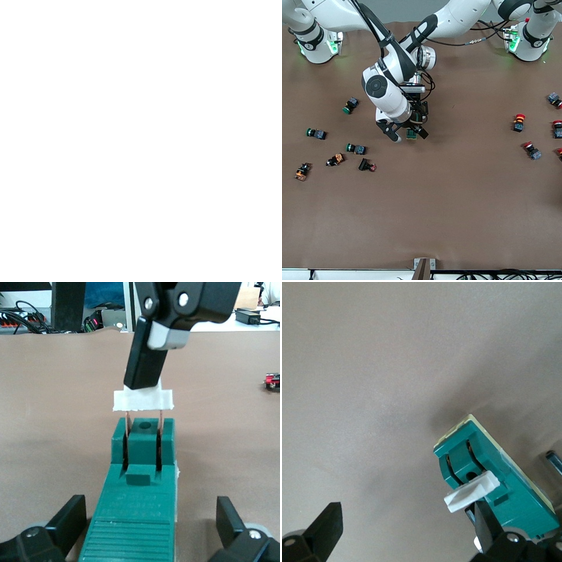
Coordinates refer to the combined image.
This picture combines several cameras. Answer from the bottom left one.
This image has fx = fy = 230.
> fingers to the lever at (x=143, y=400) how far
[m]
~0.080 meters
> left/right + up/down from the gripper's centerline to the load switch at (x=142, y=451)
[m]
0.004 meters left / 0.047 meters up
